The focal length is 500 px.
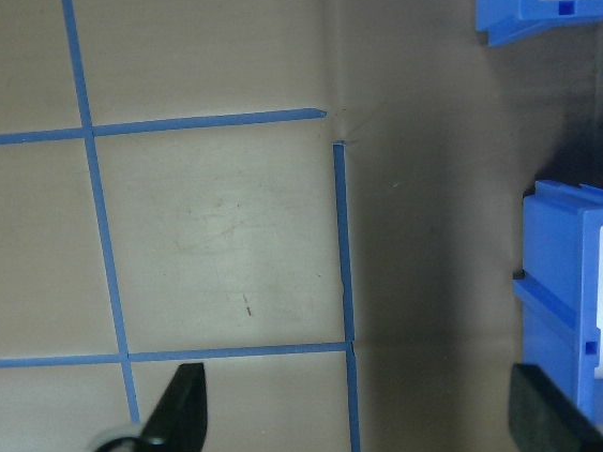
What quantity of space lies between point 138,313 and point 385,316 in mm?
254

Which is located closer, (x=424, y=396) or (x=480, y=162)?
(x=480, y=162)

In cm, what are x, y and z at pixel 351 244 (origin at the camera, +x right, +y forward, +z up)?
(5.0, 48.8, -1.8)

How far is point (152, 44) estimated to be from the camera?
456 mm

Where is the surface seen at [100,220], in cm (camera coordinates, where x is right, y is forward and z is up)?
(-20.1, 49.8, 0.6)

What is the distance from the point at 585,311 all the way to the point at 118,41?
0.453 metres

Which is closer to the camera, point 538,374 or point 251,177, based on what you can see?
point 538,374

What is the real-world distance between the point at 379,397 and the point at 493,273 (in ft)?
0.574

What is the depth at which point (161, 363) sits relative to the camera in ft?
1.741

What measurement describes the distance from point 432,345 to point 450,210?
141 millimetres

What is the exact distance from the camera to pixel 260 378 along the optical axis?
1.730ft

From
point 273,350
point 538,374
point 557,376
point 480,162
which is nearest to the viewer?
point 538,374

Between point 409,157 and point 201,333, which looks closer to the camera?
point 409,157

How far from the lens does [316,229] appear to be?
487mm

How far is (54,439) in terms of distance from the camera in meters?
0.560

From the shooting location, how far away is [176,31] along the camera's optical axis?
17.82 inches

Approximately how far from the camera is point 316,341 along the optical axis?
51.4 cm

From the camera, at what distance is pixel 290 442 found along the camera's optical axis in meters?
0.542

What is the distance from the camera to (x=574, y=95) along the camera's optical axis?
44.4 centimetres

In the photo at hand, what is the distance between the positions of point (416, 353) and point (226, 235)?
0.228 metres

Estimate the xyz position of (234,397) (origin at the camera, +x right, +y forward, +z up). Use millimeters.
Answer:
(-72, 534, -184)

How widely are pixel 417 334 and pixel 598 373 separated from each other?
185 millimetres

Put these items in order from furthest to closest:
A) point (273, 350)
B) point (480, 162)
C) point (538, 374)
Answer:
1. point (273, 350)
2. point (480, 162)
3. point (538, 374)
